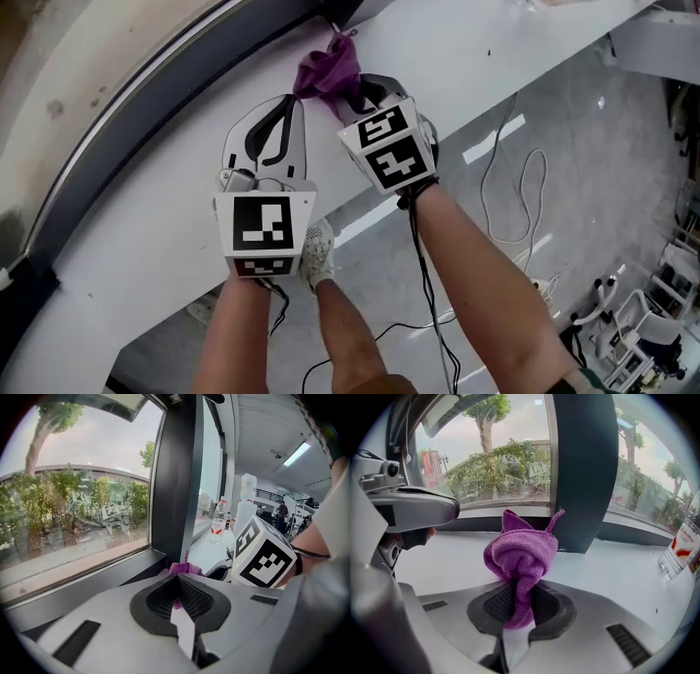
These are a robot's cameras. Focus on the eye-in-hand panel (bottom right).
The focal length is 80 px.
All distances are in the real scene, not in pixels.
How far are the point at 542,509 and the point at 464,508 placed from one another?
31.0 centimetres

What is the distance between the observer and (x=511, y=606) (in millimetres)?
84

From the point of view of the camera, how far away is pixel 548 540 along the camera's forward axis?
4.03 inches

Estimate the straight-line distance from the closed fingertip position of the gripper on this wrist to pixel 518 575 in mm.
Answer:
19

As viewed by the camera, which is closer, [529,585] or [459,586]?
[529,585]

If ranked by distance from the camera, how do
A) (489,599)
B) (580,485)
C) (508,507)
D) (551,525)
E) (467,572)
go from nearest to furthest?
(489,599), (580,485), (551,525), (467,572), (508,507)

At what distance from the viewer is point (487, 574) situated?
136 mm

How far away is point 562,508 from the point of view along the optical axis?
0.336 feet

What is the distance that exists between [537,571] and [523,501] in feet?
0.69

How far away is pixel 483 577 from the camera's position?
5.19 inches

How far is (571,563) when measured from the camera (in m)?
0.14

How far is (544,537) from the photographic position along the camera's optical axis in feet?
0.33

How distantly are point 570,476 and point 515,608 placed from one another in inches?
6.69

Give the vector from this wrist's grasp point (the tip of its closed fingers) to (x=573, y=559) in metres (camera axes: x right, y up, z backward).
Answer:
(0.099, 0.009, -0.035)

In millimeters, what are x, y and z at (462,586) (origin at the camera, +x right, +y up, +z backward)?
(-114, -93, -118)

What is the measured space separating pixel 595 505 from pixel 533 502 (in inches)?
6.65

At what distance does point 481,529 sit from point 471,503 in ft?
0.48

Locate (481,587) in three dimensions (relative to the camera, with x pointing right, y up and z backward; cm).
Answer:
(-4.2, -5.0, -6.8)

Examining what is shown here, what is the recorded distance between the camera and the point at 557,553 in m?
0.15

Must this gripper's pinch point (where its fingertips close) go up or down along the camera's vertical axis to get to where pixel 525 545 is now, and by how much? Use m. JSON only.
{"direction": "up", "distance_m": 0.044}

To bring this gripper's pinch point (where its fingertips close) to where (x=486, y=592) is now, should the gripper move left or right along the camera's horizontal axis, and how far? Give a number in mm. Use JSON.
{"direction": "left", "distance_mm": 26}

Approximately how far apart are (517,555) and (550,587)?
0.155 ft

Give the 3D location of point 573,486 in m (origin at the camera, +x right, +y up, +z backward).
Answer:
(0.058, 0.059, -0.082)

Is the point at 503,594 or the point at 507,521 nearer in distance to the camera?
the point at 503,594

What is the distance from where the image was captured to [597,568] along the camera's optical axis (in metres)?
0.12

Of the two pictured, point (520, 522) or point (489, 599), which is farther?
point (520, 522)

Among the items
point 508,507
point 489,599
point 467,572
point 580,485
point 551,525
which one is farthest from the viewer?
point 508,507
